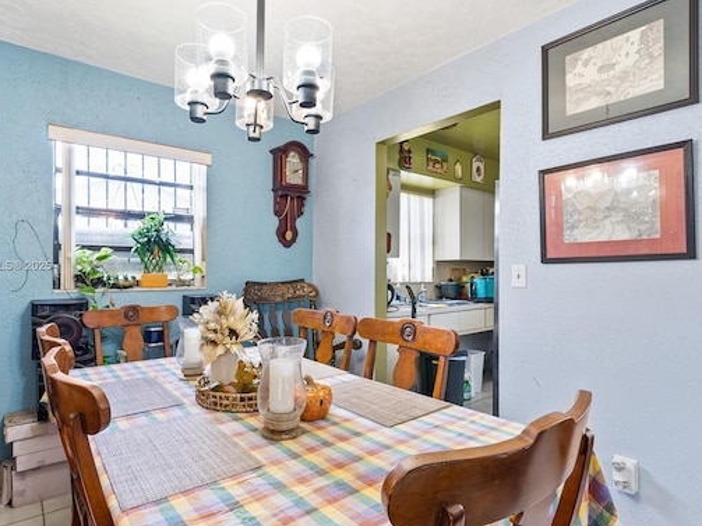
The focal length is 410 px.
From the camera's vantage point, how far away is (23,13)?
1.94m

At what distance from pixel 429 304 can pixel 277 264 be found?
5.48ft

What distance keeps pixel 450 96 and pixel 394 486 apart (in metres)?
2.55

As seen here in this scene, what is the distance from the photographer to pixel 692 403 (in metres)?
1.72

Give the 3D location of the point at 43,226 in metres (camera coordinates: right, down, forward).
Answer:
(-1.83, -0.22, 2.30)

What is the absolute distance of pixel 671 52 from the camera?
1.77 metres

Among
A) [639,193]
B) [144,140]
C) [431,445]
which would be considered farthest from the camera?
[144,140]

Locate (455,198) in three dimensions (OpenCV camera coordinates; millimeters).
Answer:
(1148, -712, 4667)

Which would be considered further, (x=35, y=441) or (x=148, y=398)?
(x=35, y=441)

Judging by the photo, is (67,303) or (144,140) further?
(144,140)

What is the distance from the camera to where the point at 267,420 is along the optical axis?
3.45 feet

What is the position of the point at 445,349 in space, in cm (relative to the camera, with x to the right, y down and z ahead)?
(34, 32, 153)

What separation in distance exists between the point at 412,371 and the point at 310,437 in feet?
2.30

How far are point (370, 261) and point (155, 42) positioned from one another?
1.95 metres

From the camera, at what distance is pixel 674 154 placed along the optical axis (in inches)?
69.4

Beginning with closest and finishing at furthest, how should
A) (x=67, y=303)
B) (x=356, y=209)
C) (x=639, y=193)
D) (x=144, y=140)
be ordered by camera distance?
(x=639, y=193) → (x=67, y=303) → (x=144, y=140) → (x=356, y=209)

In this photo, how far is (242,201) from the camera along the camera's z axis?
3.17 meters

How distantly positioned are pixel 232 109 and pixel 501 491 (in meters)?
3.18

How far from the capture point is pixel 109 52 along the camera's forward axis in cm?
232

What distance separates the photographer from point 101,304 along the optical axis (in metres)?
2.44

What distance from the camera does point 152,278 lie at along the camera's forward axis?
8.72ft

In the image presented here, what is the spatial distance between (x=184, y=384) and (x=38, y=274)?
58.5 inches

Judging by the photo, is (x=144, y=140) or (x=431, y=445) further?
(x=144, y=140)
